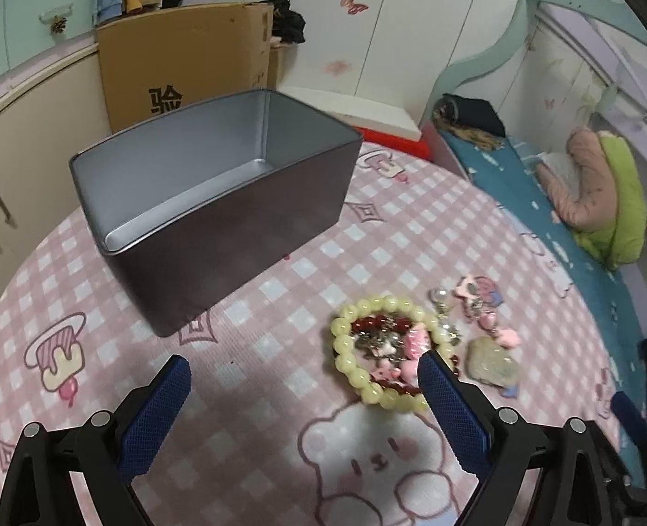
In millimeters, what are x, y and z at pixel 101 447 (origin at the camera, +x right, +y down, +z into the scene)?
(-55, 46, 43)

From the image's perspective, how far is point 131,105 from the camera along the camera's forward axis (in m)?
0.591

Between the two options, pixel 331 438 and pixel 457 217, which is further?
pixel 457 217

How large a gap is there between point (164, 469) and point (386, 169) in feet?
0.918

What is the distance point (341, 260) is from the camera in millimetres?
181

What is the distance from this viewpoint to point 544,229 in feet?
2.852

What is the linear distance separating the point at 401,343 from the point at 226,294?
0.316ft

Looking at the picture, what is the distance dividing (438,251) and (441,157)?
1146mm

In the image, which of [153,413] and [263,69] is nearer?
[153,413]

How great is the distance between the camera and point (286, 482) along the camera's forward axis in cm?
9.9

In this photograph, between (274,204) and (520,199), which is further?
(520,199)

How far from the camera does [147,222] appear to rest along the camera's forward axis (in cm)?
16.7

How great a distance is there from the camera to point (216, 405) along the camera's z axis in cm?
11.4

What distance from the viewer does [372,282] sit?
175mm

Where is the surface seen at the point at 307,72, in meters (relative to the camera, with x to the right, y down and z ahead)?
(-0.056, -0.926, 1.166)

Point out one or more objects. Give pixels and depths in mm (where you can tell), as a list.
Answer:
- open tin box (213, 194)
- dark red bead bracelet (380, 323)
- pale yellow bead bracelet (346, 347)
- pink keychain (477, 296): 187 mm
- pale green stone pendant (489, 363): 152 mm
- pink checked tablecloth (259, 388): 123 mm

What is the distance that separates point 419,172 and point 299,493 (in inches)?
11.14

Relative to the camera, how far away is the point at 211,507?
0.083 m
